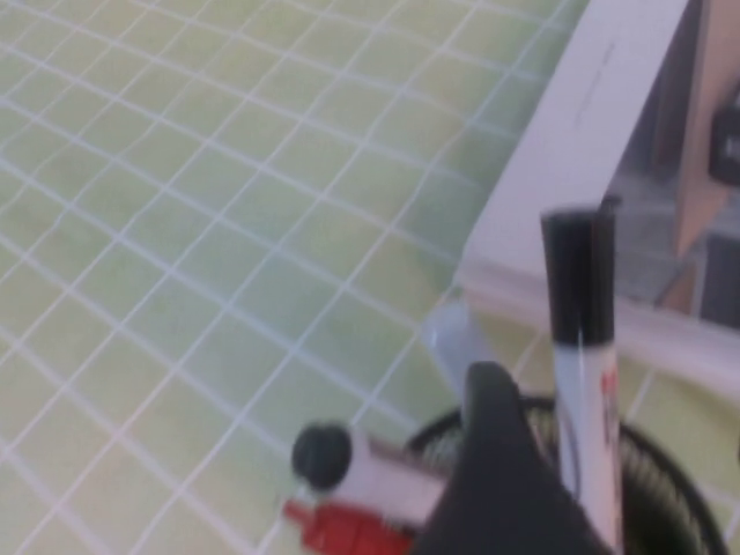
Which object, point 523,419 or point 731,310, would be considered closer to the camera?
point 523,419

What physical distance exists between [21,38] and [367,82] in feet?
1.028

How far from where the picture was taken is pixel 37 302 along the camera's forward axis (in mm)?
394

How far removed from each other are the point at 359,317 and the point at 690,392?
0.145 m

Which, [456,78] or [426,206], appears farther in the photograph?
[456,78]

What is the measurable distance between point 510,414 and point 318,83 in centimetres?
37.1

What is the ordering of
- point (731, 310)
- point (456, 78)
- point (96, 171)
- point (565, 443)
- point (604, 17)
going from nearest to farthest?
point (565, 443) → point (731, 310) → point (604, 17) → point (456, 78) → point (96, 171)

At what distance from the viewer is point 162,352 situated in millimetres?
354

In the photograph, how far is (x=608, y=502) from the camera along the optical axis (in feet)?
0.557

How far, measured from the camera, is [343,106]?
0.415 meters

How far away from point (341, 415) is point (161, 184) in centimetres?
19.8

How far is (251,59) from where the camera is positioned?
1.513 ft

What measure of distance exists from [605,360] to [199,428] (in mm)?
212

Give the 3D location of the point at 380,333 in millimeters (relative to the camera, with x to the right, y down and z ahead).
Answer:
(9, 23, 327)

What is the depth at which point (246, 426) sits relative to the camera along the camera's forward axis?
31.8 cm

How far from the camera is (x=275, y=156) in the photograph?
40.9 cm

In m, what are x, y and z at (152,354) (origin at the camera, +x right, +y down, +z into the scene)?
(-0.105, 0.035, 0.354)

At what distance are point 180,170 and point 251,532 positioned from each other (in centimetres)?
22.6

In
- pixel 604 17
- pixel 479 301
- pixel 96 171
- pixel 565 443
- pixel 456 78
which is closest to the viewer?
pixel 565 443

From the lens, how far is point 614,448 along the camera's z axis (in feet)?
0.558

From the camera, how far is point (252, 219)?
388mm

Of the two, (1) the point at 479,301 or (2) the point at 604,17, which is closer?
(1) the point at 479,301

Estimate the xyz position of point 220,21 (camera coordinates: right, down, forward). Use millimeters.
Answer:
(-98, -185, 492)
